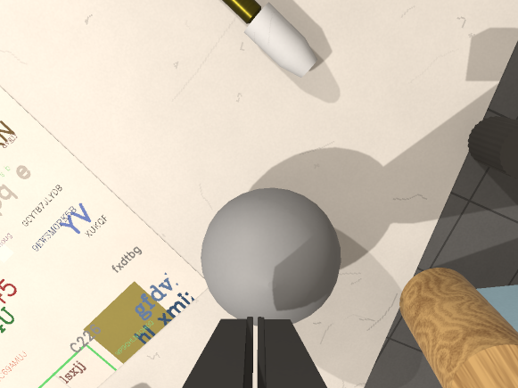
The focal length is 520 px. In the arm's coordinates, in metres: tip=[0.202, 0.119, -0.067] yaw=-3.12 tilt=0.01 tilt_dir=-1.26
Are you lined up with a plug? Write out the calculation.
Plug: pixel (271, 32)
Spot straight below the gripper: (255, 308)
Gap right in the image ≈ 0.005 m
Gap up in the image ≈ 0.072 m
Image right, in the arm's axes = (cos(yaw), sin(yaw)) = (cos(-3.12), sin(-3.12)) = (-1.000, -0.022)
Image up, in the arm's axes = (-sin(yaw), cos(yaw)) = (0.022, -1.000)
Move = gap right × image right + gap up × image up = 0.005 × (-1.000, -0.022) + 0.072 × (0.022, -1.000) = (-0.003, -0.072) m
Target = tip + move = (0.202, 0.119) + (-0.003, -0.072) = (0.199, 0.047) m
Distance to move = √((-0.003)² + (-0.072)²) = 0.072 m
Lined up (within 0.02 m)? 0.072 ≥ 0.02, so no
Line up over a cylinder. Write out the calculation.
Cylinder: pixel (474, 351)
Spot straight below the gripper: (255, 308)
Gap right in the image ≈ 0.056 m
Gap up in the image ≈ -0.006 m
Image right, in the arm's axes = (cos(yaw), sin(yaw)) = (cos(-3.12), sin(-3.12)) = (-1.000, -0.022)
Image up, in the arm's axes = (-sin(yaw), cos(yaw)) = (0.022, -1.000)
Move = gap right × image right + gap up × image up = 0.056 × (-1.000, -0.022) + (-0.006) × (0.022, -1.000) = (-0.056, 0.005) m
Target = tip + move = (0.202, 0.119) + (-0.056, 0.005) = (0.146, 0.124) m
Distance to move = √((-0.056)² + 0.005²) = 0.056 m
Lined up before moving (within 0.02 m)? 0.056 ≥ 0.02, so no
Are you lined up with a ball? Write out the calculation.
Ball: pixel (270, 256)
Spot straight below the gripper: (255, 308)
Gap right in the image ≈ 0.004 m
Gap up in the image ≈ 0.016 m
Image right, in the arm's axes = (cos(yaw), sin(yaw)) = (cos(-3.12), sin(-3.12)) = (-1.000, -0.022)
Image up, in the arm's axes = (-sin(yaw), cos(yaw)) = (0.022, -1.000)
Move = gap right × image right + gap up × image up = 0.004 × (-1.000, -0.022) + 0.016 × (0.022, -1.000) = (-0.004, -0.016) m
Target = tip + move = (0.202, 0.119) + (-0.004, -0.016) = (0.198, 0.103) m
Distance to move = √((-0.004)² + (-0.016)²) = 0.016 m
Lined up (within 0.02 m)? 0.016 < 0.02, so yes
